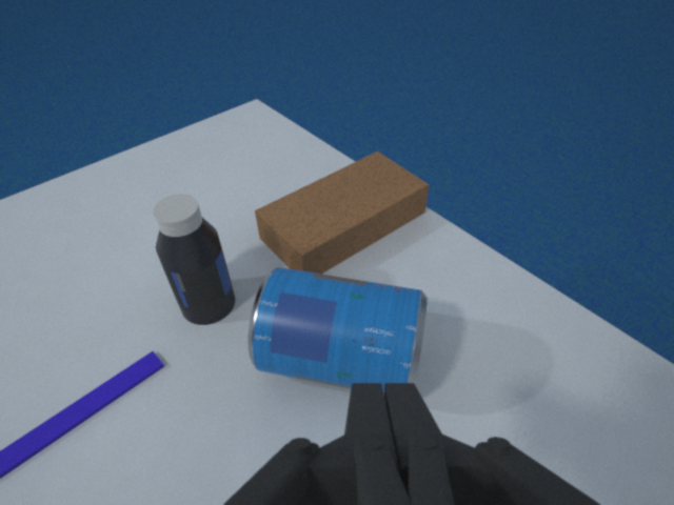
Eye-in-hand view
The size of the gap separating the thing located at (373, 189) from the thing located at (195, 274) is 52 millimetres.
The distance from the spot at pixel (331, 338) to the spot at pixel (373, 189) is 189 millimetres.
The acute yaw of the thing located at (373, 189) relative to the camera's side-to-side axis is 38°.
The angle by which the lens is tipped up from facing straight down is 44°.
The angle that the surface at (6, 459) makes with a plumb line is 90°.
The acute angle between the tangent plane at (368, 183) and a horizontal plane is 0°.
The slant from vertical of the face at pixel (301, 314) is 65°.
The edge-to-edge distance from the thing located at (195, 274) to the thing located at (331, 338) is 43 millimetres.
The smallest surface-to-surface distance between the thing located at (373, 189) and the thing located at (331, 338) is 29 millimetres.
